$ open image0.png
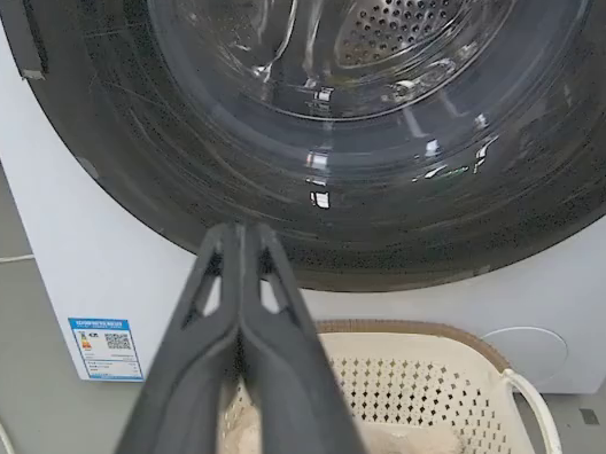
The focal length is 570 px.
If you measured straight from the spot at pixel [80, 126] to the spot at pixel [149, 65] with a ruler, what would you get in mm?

around 71 millimeters

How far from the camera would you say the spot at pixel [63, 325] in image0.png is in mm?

around 614 millimeters

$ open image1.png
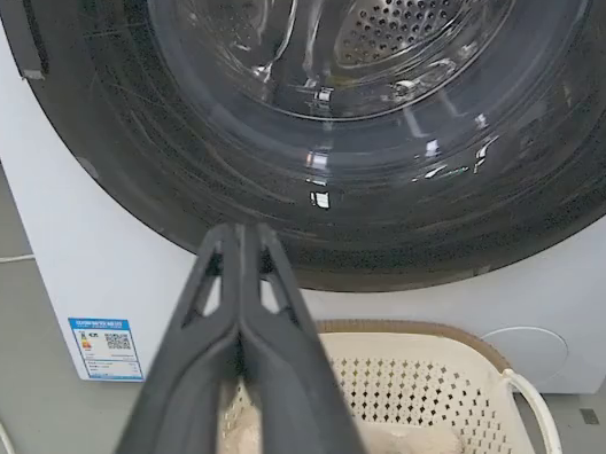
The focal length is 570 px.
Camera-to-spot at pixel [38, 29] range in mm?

around 379 millimeters

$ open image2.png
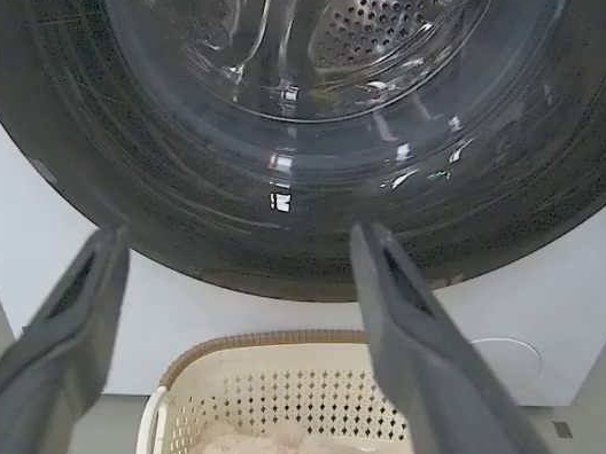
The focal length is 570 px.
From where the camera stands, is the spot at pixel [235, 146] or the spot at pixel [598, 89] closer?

the spot at pixel [598, 89]

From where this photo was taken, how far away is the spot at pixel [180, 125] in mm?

around 440 millimeters

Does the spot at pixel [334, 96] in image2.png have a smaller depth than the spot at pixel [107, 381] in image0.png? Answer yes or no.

yes

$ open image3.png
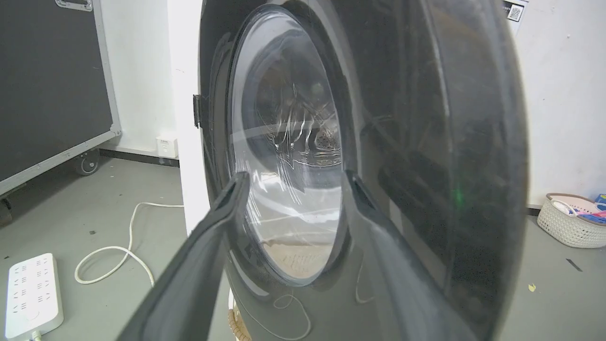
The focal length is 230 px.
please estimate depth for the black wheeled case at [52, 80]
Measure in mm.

around 762 millimeters

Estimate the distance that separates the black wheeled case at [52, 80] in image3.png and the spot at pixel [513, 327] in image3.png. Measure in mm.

around 1659 millimeters

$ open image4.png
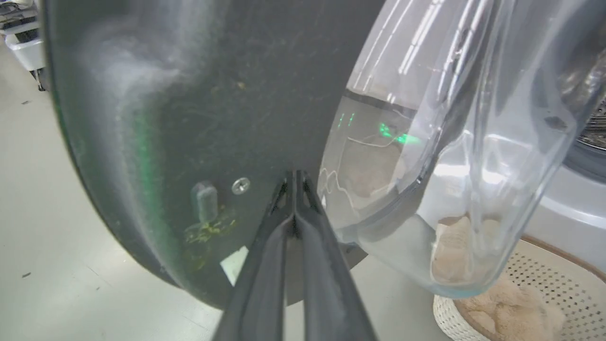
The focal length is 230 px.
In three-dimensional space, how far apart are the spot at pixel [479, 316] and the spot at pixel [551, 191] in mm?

around 266 millimeters

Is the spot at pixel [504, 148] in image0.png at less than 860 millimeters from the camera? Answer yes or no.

yes

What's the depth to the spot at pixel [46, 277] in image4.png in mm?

around 609 millimeters

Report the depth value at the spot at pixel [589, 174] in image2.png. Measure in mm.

around 406 millimeters

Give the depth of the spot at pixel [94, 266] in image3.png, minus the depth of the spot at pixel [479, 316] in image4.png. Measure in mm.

223 millimeters

